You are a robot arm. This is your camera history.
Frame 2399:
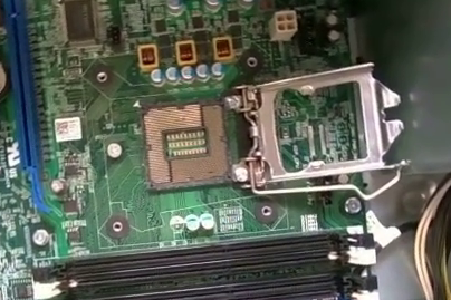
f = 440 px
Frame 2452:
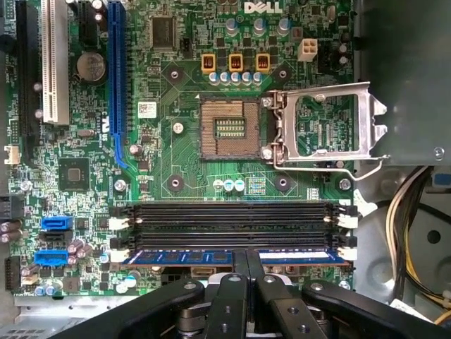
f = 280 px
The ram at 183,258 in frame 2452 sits 7.1 inches from the camera.
